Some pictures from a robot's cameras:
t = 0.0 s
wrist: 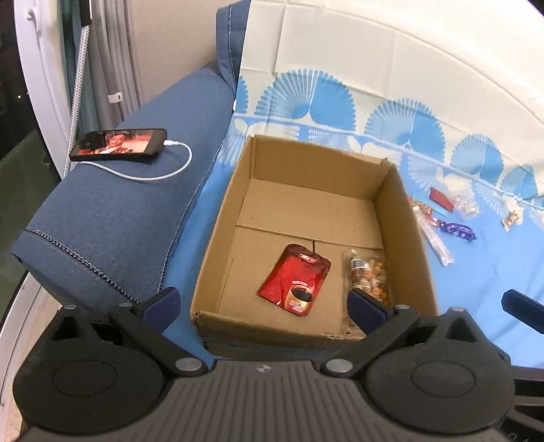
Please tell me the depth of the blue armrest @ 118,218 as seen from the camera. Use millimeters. 282
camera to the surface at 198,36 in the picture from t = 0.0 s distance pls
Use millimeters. 725
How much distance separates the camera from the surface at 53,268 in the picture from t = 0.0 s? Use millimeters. 206
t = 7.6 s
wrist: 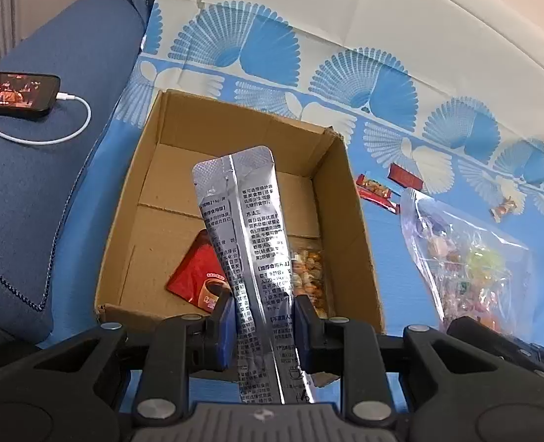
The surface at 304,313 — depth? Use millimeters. 123
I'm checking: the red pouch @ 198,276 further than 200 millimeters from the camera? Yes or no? Yes.
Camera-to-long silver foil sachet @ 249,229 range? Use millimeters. 157
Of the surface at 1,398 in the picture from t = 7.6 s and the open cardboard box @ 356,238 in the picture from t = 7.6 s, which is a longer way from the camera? open cardboard box @ 356,238 in the picture from t = 7.6 s
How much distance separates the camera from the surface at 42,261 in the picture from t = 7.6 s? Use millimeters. 356
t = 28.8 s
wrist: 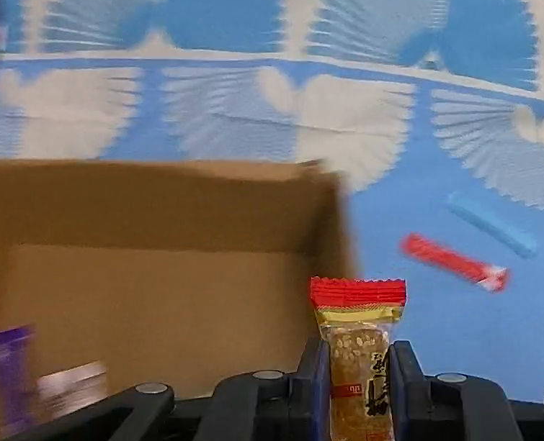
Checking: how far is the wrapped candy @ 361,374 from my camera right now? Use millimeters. 144
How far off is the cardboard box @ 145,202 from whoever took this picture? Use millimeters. 405
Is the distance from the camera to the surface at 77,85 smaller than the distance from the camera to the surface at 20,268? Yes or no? No.
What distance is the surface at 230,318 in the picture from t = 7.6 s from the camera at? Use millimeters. 121
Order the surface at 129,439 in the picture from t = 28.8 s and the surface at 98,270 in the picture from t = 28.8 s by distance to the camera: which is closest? surface at 129,439 in the picture from t = 28.8 s
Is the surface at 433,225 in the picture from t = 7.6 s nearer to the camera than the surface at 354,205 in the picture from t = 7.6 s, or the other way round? surface at 354,205 in the picture from t = 7.6 s
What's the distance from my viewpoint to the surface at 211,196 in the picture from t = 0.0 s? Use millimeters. 526
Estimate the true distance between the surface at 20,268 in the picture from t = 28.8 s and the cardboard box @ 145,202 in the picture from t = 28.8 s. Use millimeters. 135
